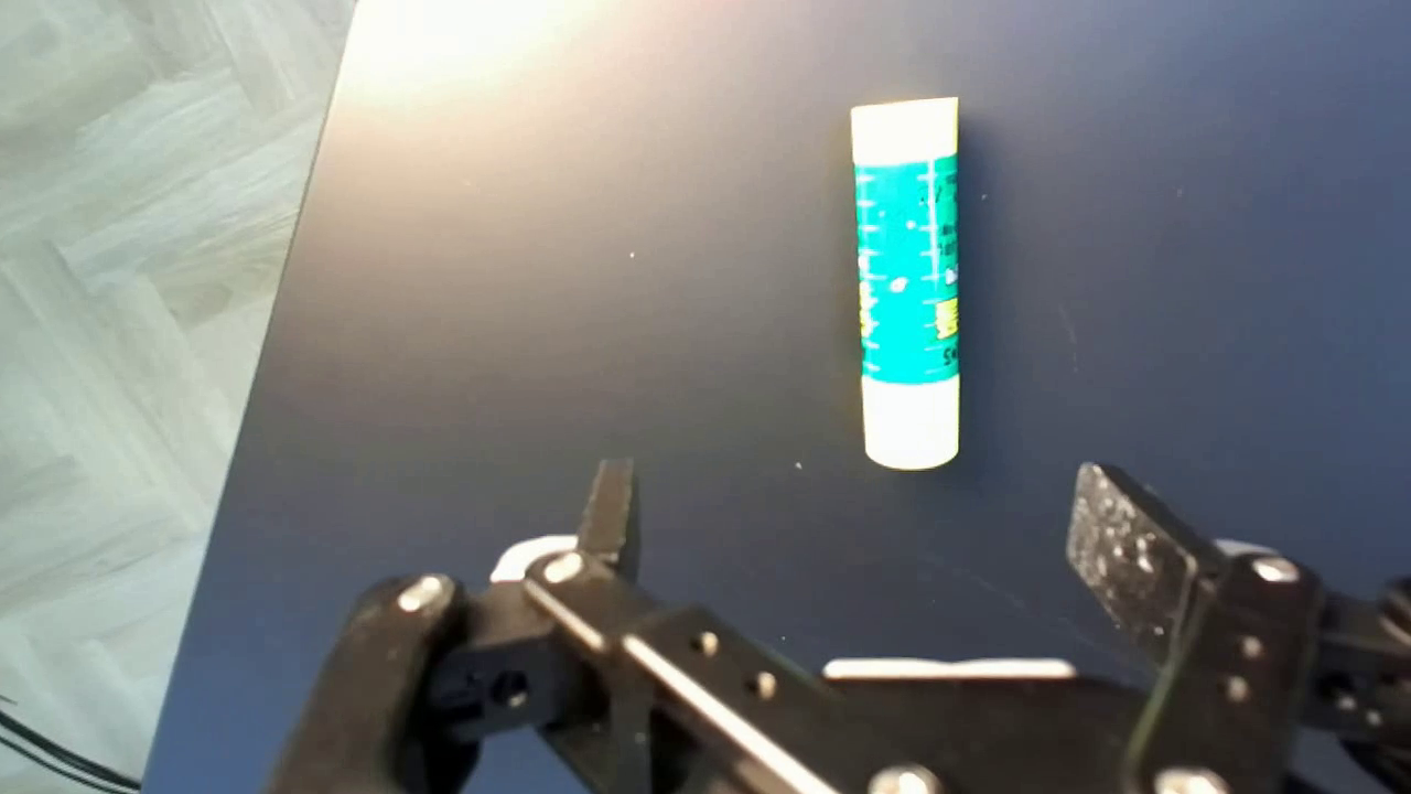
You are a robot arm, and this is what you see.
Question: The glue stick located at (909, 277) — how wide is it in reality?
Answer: 2.9 cm

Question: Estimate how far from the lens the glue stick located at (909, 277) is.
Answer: 24.2 cm

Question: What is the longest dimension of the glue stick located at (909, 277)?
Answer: 11.6 cm

